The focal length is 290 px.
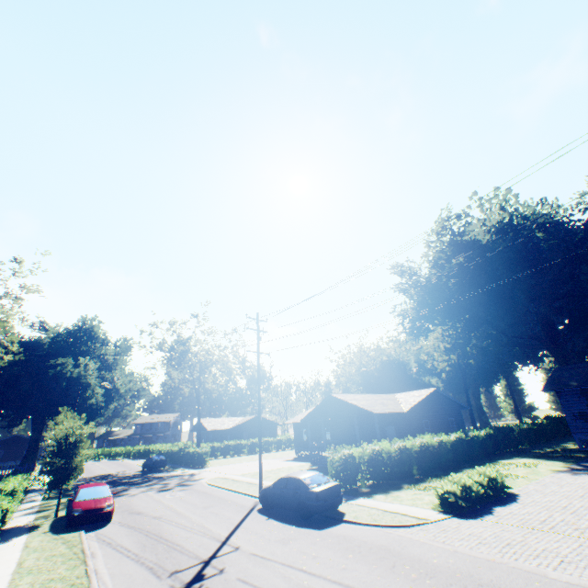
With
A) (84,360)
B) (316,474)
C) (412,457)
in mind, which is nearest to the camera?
(316,474)

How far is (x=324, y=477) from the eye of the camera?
14.5 m

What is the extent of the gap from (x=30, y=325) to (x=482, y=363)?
95.9 m

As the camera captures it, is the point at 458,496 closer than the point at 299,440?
Yes

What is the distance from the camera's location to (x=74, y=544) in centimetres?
1179

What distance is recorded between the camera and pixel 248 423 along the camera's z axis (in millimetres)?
61438

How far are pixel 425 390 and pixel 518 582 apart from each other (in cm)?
2808

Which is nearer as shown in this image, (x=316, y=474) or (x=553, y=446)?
(x=316, y=474)

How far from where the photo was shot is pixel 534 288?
3922 centimetres

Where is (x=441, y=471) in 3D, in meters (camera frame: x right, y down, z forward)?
(11.07, 13.35, 22.08)

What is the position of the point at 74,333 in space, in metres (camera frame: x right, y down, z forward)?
(-43.67, 7.78, 58.59)

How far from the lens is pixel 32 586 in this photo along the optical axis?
8492 millimetres

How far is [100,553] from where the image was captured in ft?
36.0

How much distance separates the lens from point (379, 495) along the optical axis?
16.4 metres

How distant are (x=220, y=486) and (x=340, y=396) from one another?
13.8 m

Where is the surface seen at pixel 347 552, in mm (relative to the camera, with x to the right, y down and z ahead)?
(1717, 8261, 9391)

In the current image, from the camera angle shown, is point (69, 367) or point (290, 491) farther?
point (69, 367)

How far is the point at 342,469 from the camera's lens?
18.1m

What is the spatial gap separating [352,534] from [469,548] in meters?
3.91

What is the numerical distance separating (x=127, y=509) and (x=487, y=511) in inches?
754

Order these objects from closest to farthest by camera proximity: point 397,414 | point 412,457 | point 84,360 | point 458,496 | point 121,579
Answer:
point 121,579
point 458,496
point 412,457
point 397,414
point 84,360

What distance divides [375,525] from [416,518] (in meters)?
1.76

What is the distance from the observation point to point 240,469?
104 ft
